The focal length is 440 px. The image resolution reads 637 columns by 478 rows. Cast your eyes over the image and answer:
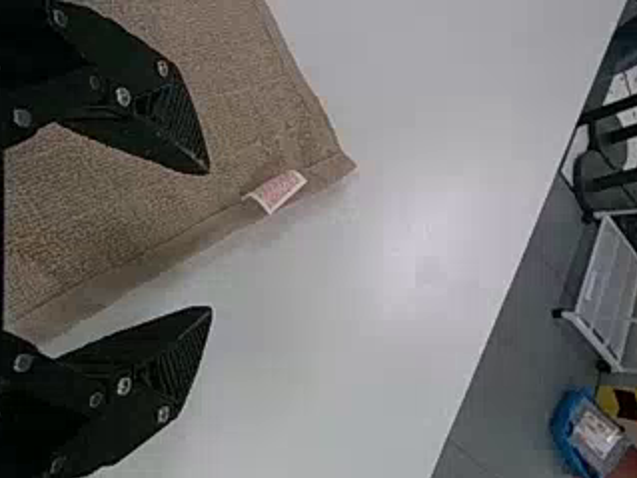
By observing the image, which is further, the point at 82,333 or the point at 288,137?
the point at 288,137

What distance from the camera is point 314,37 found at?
28.6 cm

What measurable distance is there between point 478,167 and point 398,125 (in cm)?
8.1

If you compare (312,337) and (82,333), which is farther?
(312,337)

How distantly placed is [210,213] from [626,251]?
2.107 meters

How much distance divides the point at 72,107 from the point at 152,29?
13.0 cm

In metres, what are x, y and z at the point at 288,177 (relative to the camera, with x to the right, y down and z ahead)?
(-0.016, -0.034, 0.239)

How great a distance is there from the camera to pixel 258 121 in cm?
25.1

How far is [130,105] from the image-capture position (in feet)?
0.443

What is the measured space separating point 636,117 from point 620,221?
592 mm

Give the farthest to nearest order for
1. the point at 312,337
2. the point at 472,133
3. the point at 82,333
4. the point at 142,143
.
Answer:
the point at 472,133 > the point at 312,337 > the point at 82,333 > the point at 142,143

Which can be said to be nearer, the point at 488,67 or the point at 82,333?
the point at 82,333

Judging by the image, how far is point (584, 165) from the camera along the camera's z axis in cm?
178.6

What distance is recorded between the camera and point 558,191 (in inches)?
68.75

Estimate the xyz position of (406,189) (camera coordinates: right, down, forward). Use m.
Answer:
(0.062, -0.035, 0.302)

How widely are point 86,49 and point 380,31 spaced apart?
0.239m

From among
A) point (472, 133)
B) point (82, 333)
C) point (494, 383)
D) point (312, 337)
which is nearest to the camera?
point (82, 333)

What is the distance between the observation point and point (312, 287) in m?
0.259

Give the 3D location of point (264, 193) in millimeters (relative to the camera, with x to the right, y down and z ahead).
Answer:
(-27, -24, 231)

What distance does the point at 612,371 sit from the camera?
1.694m

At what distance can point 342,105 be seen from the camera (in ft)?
0.943

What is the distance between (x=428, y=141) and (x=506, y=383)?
1.410 metres

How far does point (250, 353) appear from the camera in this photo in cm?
23.7
